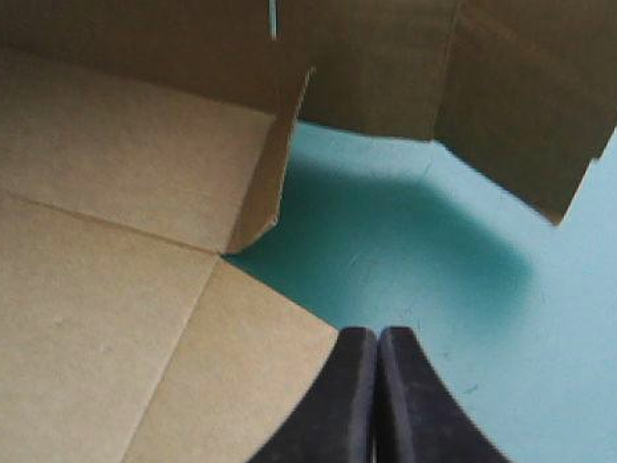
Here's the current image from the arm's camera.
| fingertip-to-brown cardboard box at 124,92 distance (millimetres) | 365 |
